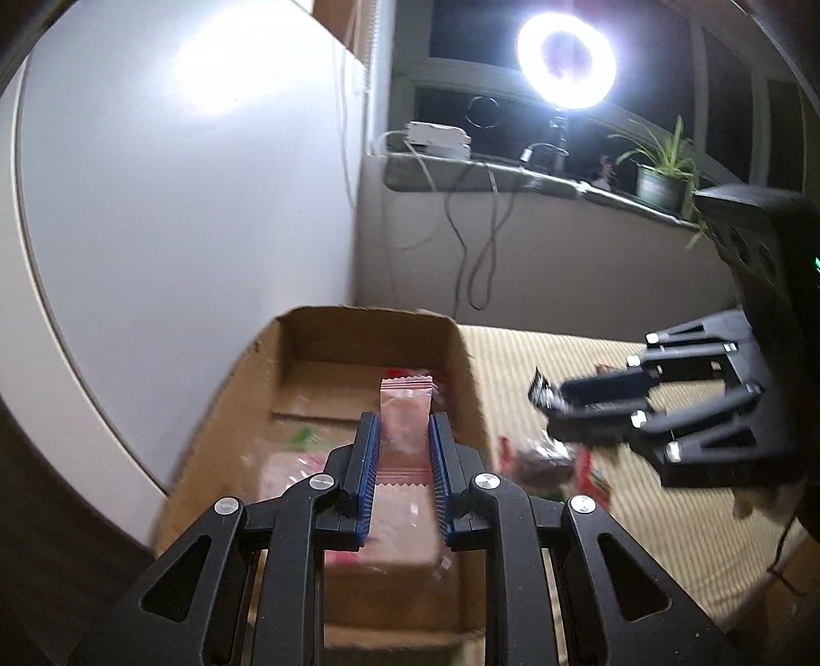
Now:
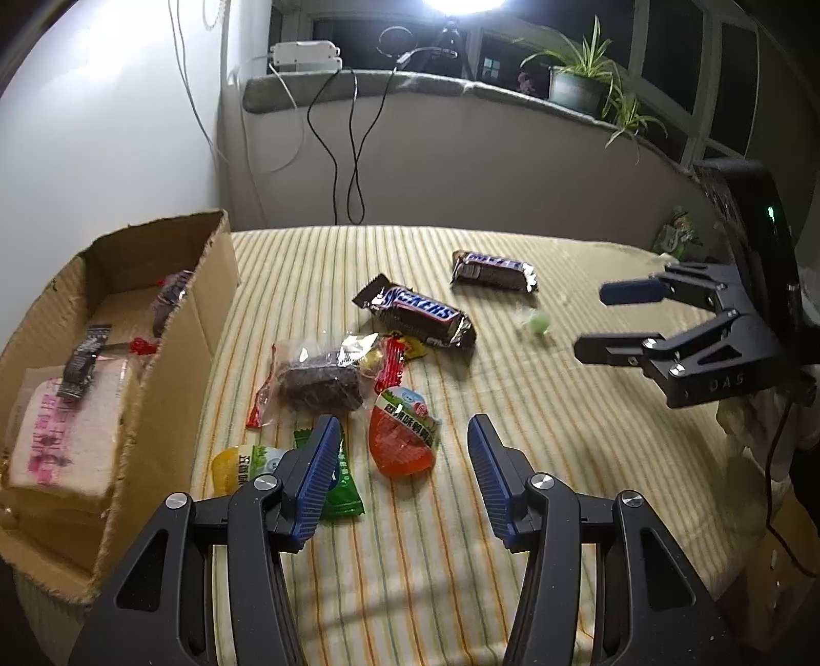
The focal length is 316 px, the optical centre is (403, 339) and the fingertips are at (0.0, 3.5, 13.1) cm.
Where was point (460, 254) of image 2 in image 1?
[603, 368]
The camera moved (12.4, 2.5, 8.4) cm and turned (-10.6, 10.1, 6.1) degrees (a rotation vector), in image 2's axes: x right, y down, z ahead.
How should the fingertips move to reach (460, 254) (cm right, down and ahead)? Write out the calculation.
Same point in image 1: (603, 368)
Lens distortion: too large to triangulate
Depth by eye: about 25.6 cm
Right of the camera: about 4.8 cm
Down from the camera: about -7.2 cm
Offset = (right, down, depth) - fingertips = (4.8, -7.2, 25.6) - (0.0, 3.5, 13.1) = (4.8, -10.7, 12.5) cm
Between the fingers? no
